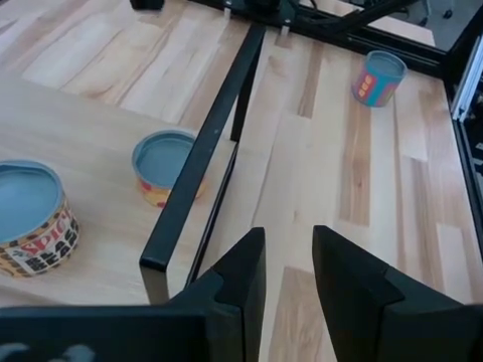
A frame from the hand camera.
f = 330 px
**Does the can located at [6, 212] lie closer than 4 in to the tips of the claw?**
no

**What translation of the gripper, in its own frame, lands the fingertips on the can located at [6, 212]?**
left by 6.8 in, down by 1.3 in, forward by 3.7 in

